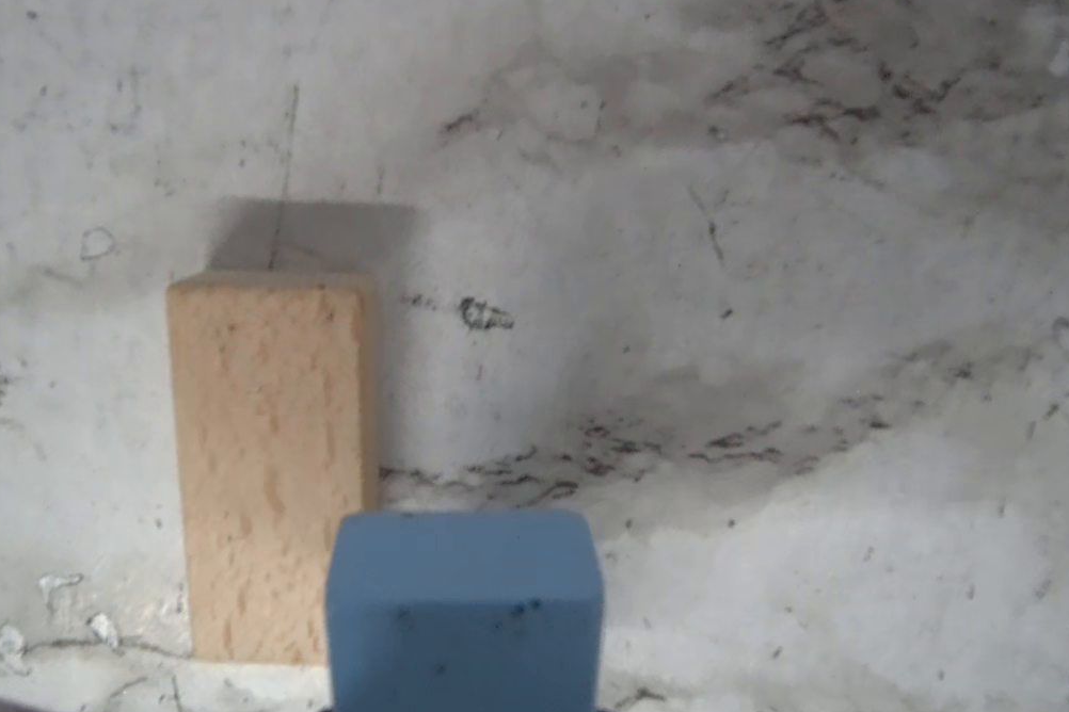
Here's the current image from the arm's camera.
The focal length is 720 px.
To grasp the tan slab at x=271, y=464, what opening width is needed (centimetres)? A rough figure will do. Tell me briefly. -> 3 centimeters
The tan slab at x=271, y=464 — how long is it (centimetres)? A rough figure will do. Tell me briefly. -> Best guess, 6 centimeters.
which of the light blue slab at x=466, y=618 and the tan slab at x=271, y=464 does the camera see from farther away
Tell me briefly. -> The tan slab is deeper.
